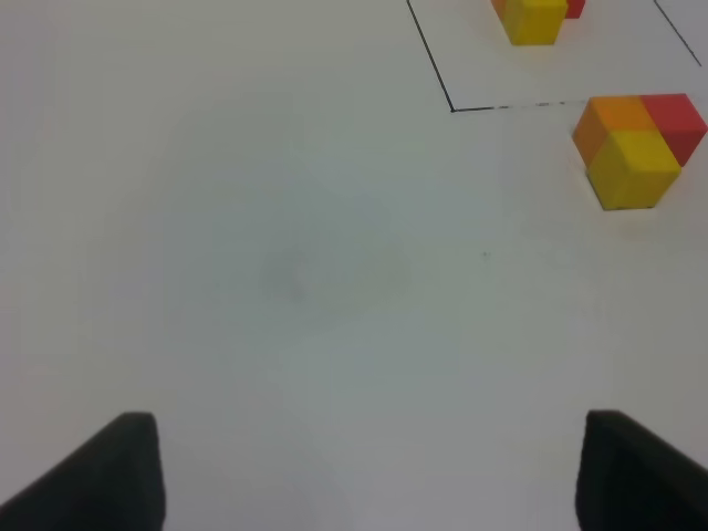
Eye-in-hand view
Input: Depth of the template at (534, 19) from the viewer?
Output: roughly 58.5 cm
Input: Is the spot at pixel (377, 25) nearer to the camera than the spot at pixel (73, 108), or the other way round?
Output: the spot at pixel (73, 108)
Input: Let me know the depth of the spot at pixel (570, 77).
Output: roughly 58.0 cm
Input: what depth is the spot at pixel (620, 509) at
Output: roughly 10.1 cm
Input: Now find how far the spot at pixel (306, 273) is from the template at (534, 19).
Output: roughly 32.6 cm
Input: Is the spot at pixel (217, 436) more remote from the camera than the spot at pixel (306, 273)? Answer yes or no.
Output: no
